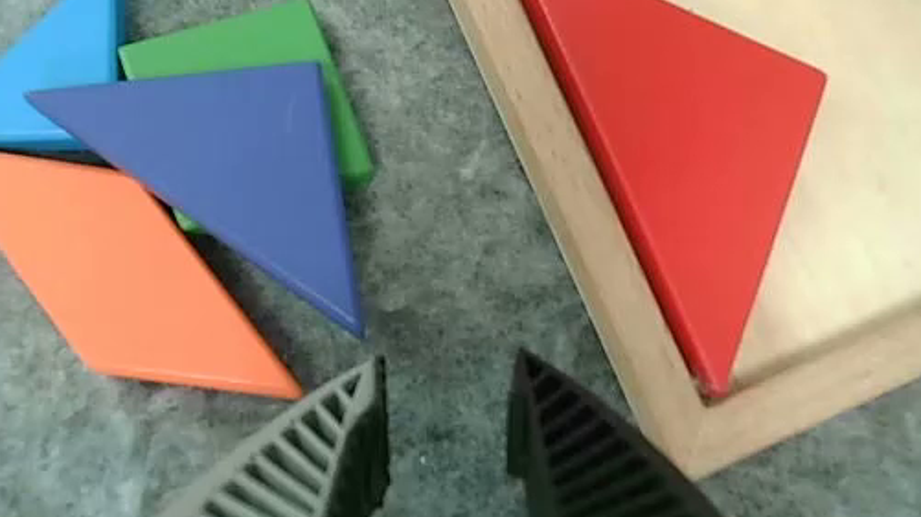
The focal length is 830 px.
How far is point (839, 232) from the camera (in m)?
0.154
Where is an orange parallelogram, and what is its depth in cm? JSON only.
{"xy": [102, 271], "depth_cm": 13.3}
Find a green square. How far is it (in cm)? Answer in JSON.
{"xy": [249, 32], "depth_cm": 14.3}
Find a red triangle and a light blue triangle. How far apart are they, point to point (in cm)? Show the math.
Red triangle: pixel (671, 142), depth ~ 14.9 cm
Light blue triangle: pixel (46, 59), depth ~ 13.8 cm
Offset across the image ~ 10.7 cm
Depth offset = 14.9 - 13.8 = 1.1 cm
Total distance = sqrt(offset across the image**2 + depth offset**2) = sqrt(10.7**2 + 1.1**2) = 10.8 cm
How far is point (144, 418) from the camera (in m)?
0.136
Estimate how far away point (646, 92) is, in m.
0.151
